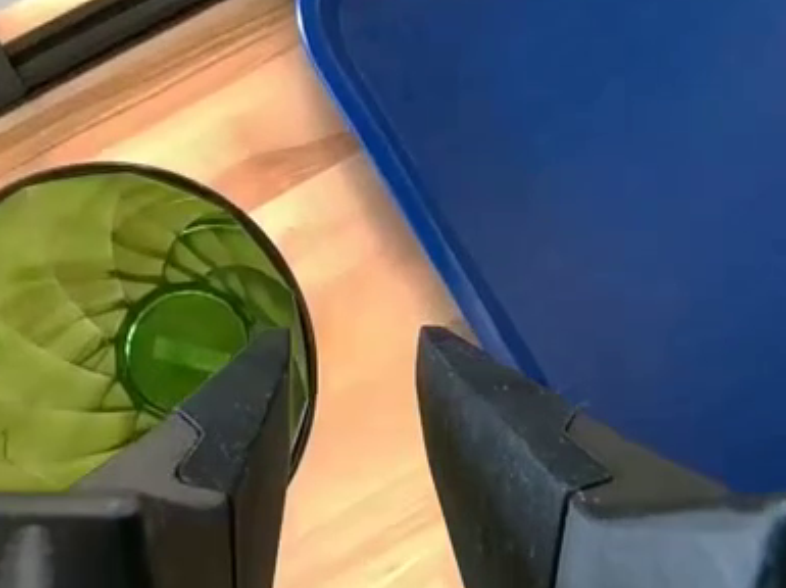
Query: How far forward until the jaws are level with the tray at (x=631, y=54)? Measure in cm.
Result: Approx. 23.6cm
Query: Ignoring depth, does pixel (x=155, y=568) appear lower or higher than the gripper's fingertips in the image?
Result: Lower
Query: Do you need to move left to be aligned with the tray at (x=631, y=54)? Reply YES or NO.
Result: NO
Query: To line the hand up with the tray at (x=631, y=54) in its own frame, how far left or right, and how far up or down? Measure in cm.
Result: Right: 14.9cm, then up: 3.4cm
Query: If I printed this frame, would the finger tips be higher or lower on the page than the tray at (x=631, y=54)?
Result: Lower
